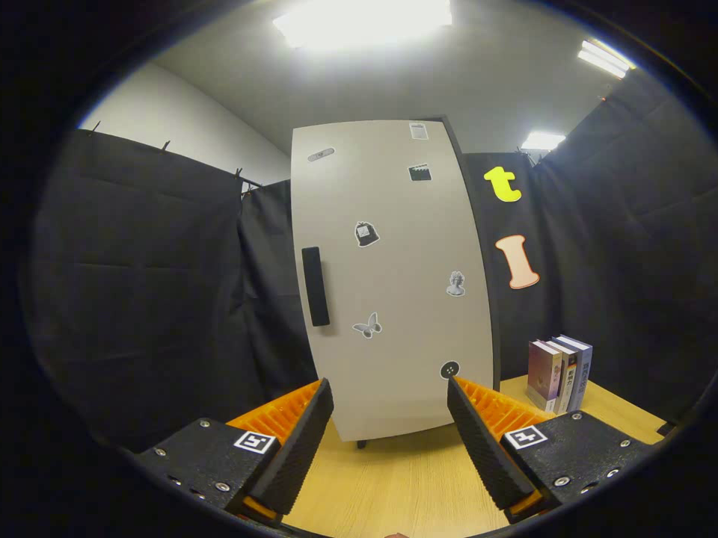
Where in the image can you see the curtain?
[146, 298]

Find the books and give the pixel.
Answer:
[553, 373]

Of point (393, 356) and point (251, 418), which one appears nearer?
point (251, 418)

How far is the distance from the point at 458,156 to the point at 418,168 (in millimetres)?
80

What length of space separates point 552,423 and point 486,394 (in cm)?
5.0

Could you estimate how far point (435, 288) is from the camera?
0.32m

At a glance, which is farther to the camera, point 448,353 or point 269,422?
point 448,353

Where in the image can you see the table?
(400,478)

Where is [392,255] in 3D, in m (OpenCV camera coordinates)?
(0.045, -0.021, 0.330)

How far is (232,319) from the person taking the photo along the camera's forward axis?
100.5 centimetres

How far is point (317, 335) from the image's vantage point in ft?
1.04

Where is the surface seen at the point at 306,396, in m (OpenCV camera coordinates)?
(-0.033, 0.082, 0.120)

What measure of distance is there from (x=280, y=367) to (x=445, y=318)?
3.108 ft

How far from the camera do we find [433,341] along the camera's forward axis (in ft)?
1.03

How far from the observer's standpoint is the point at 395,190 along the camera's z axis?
341 millimetres

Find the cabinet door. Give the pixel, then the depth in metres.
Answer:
(392, 276), 0.327 metres

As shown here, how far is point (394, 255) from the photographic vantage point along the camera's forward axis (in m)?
0.33

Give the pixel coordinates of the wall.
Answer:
(161,119)

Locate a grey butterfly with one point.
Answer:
(369, 326)

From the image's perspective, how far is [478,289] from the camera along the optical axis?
1.046 feet

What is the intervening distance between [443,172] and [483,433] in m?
0.38

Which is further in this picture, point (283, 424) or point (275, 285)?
point (275, 285)

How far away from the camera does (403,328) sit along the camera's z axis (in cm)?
31.8
